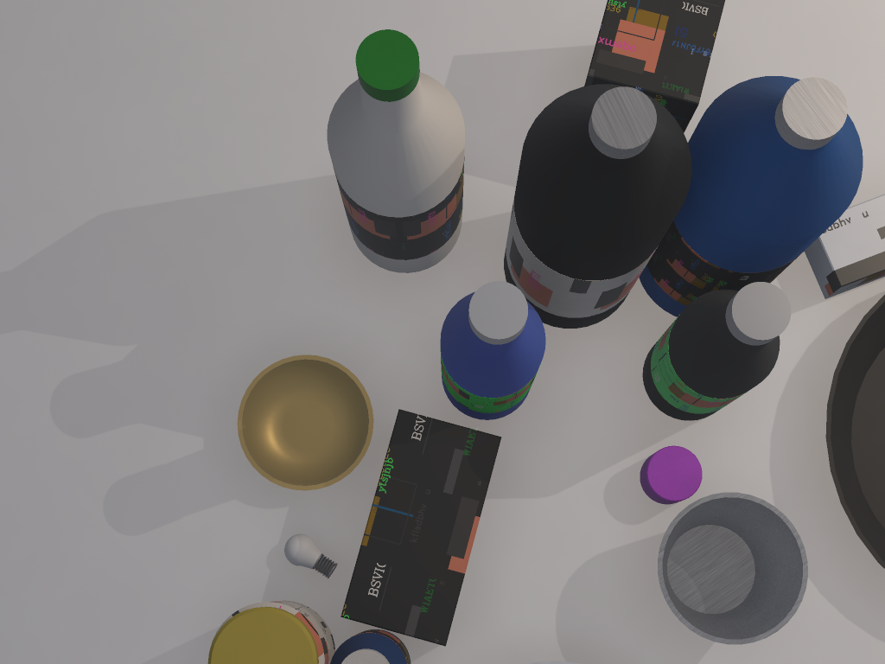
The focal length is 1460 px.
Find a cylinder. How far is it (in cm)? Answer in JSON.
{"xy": [671, 475], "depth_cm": 92.2}
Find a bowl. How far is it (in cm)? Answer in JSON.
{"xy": [305, 422], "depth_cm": 96.0}
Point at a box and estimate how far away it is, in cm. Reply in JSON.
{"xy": [421, 527], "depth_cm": 87.7}
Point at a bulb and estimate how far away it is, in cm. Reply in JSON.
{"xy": [308, 555], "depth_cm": 93.1}
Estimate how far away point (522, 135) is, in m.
0.997
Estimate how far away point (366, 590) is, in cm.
87.1
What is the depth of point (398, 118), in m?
0.731
